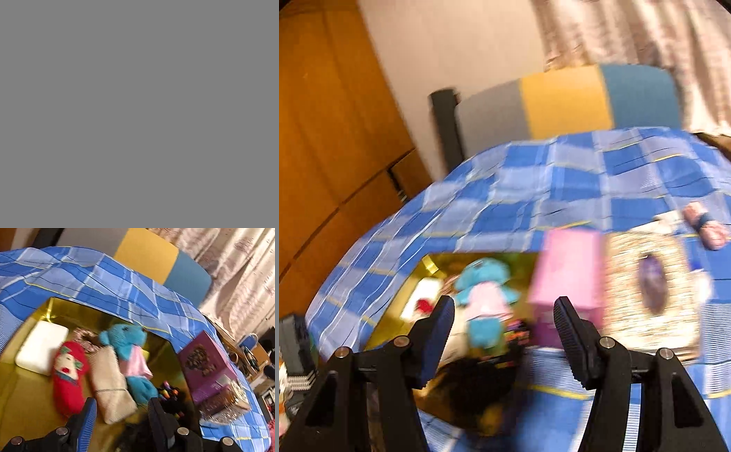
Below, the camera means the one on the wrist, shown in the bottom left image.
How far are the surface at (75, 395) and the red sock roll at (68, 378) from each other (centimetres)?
2.2 cm

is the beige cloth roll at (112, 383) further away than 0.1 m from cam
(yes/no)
Yes

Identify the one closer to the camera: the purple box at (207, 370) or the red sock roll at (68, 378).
The red sock roll

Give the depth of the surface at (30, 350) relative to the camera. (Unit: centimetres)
18.3 cm

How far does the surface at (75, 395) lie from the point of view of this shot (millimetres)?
161 mm

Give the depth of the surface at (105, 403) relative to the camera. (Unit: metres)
0.179 m

